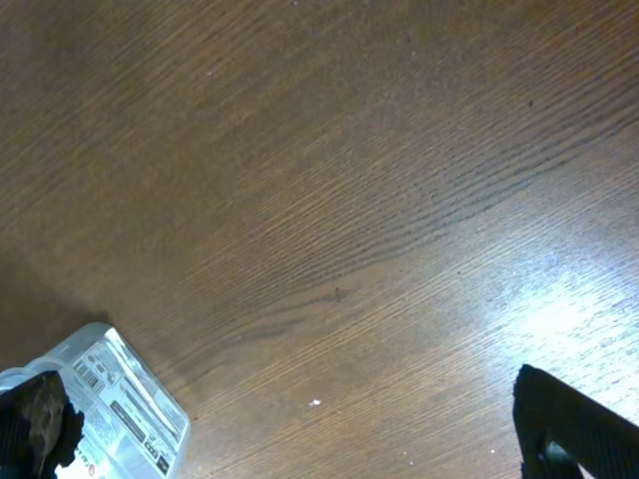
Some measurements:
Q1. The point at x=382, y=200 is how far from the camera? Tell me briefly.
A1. 28.5 cm, roughly.

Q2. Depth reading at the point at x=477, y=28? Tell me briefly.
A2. It's 26.4 cm away.

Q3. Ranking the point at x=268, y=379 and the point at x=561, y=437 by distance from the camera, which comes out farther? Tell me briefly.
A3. The point at x=268, y=379 sits farther back.

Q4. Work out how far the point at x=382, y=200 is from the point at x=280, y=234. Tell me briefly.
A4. About 7.1 cm, straight-line.

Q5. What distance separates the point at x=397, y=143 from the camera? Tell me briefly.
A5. 27.7 cm.

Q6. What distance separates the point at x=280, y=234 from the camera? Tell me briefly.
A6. Looks like 28.9 cm.

